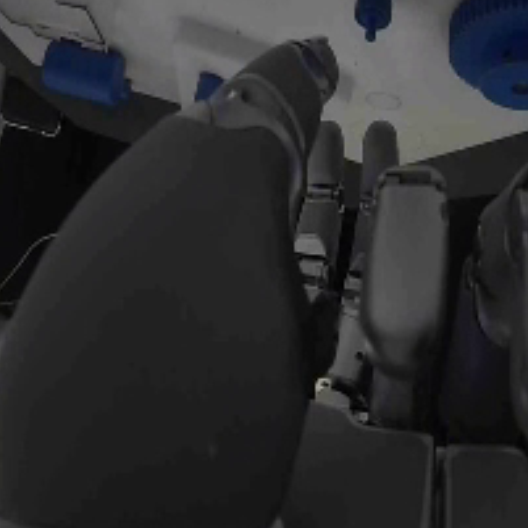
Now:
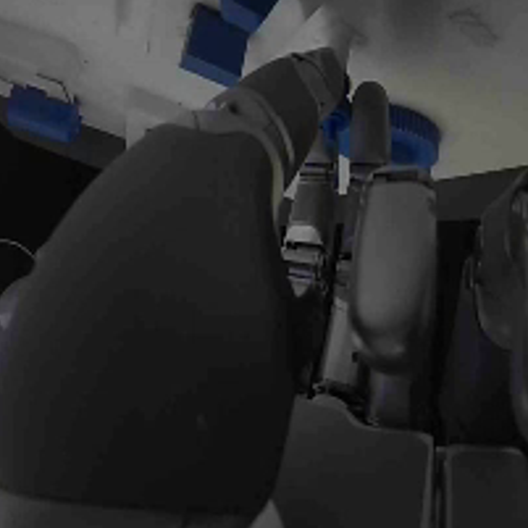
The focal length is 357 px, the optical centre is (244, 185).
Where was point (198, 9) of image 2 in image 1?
out of view
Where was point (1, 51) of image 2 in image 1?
out of view
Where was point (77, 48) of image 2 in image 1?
out of view
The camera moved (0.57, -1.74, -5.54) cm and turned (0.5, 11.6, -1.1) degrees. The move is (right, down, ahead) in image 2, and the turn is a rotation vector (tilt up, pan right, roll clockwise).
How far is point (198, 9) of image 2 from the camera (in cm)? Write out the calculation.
Same point in image 1: out of view, so can't triangulate
Depth ≈ 11.5 cm
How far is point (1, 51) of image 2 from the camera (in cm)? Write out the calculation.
Same point in image 1: out of view, so can't triangulate
Depth ≈ 17.2 cm
